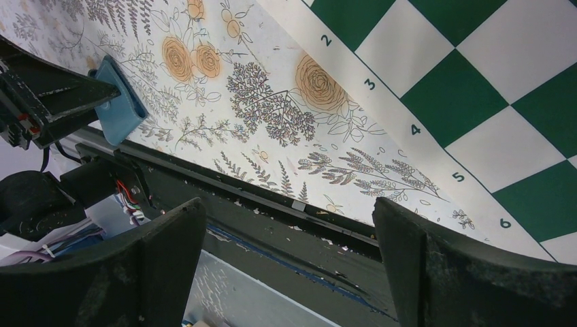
is the spot at pixel x=190, y=47 closer than 7 inches to the camera
Return a boolean.
Answer:
false
is the spot at pixel x=534, y=227 closer than 3 inches to the camera
Return a boolean.
Answer:
false
is the spot at pixel x=400, y=13 closer than 9.1 inches to the camera
Return a boolean.
Answer:
true
is the spot at pixel x=212, y=223 closer than 40 inches to the camera
Return a boolean.
Answer:
true
is the spot at pixel x=148, y=259 closer than 3 inches to the camera
Return a boolean.
Answer:
false
is the spot at pixel x=441, y=39 closer than 2.4 inches to the camera
Return a boolean.
Answer:
false
What depth does the camera see the spot at pixel x=392, y=189 at?
Answer:
around 7.9 inches
